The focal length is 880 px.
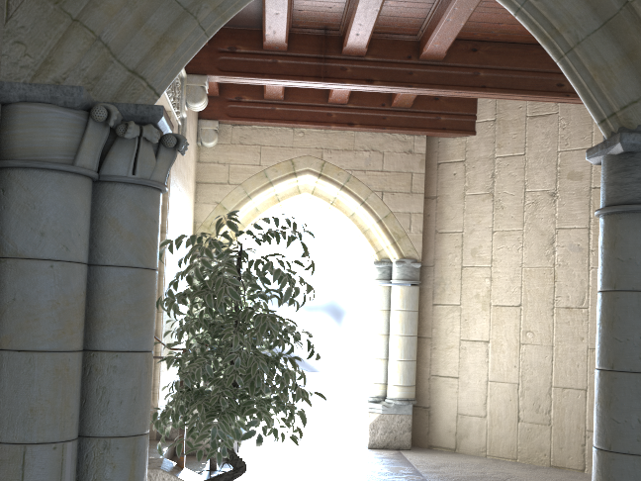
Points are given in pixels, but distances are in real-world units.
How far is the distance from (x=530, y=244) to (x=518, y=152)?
2.76ft

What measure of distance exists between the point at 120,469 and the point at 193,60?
4648 millimetres

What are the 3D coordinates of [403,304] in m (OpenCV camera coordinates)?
(0.77, 0.59, 8.11)

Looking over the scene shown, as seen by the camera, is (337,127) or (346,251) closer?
(337,127)

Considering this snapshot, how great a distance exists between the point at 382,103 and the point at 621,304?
5.82 metres

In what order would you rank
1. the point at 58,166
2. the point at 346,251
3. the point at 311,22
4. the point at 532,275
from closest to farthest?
the point at 58,166 → the point at 311,22 → the point at 532,275 → the point at 346,251

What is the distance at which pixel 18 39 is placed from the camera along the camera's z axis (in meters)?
2.30

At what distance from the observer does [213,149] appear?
26.7ft

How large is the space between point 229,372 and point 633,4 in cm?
200

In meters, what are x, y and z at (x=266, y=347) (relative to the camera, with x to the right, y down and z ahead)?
(-0.24, 0.48, 3.91)

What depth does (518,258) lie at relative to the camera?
305 inches

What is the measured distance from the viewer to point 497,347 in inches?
307

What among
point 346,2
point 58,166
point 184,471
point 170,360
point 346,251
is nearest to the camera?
point 58,166

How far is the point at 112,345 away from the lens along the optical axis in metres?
2.37

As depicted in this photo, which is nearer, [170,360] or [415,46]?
[170,360]

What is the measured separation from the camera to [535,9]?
2.59 meters

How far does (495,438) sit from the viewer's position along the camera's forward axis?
7719mm

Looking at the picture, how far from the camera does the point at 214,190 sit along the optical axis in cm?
812

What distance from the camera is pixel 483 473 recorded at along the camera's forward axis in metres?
6.89

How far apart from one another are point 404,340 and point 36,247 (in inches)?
240

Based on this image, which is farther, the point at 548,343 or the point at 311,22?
the point at 548,343

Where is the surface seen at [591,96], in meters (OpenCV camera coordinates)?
(0.80, -0.42, 2.60)

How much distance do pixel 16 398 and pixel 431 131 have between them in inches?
251
